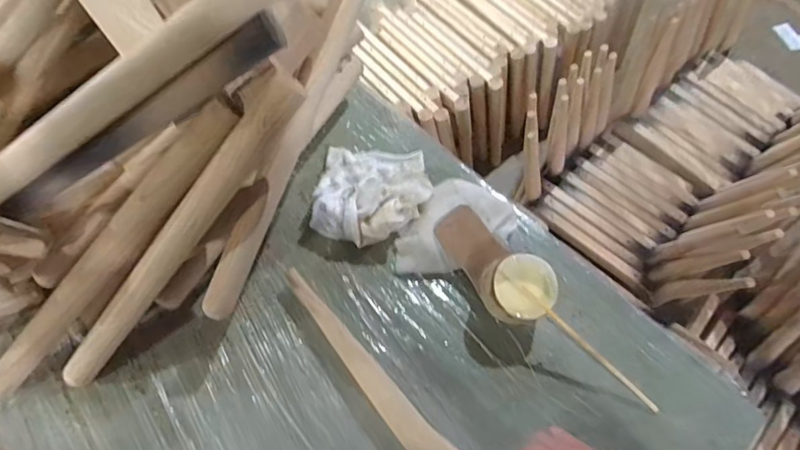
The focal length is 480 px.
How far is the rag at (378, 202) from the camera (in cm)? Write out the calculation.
Edge pixels: (312, 193), (432, 193)
Actual span: about 16.3 cm
Apparent span = 432 - 312 = 120 px
Distance from the camera = focal length * actual span / apparent span = 480 * 16.3 / 120 = 65.2 cm
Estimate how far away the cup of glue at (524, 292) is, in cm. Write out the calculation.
Edge pixels: (523, 253), (523, 322)
Actual span: about 8.4 cm
Apparent span = 322 - 253 = 69 px
Distance from the camera = focal length * actual span / apparent span = 480 * 8.4 / 69 = 58.4 cm
